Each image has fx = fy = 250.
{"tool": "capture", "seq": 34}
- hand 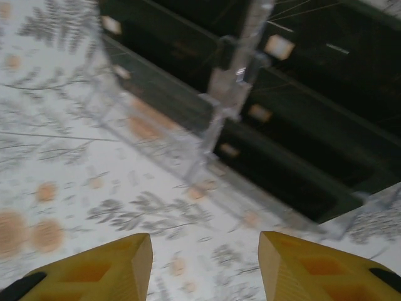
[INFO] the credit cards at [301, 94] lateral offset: 4.7 centimetres right
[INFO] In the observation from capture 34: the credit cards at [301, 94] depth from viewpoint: 11.7 centimetres
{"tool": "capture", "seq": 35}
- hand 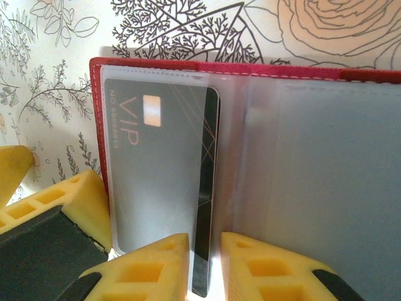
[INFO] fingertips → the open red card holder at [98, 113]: 7.6 centimetres
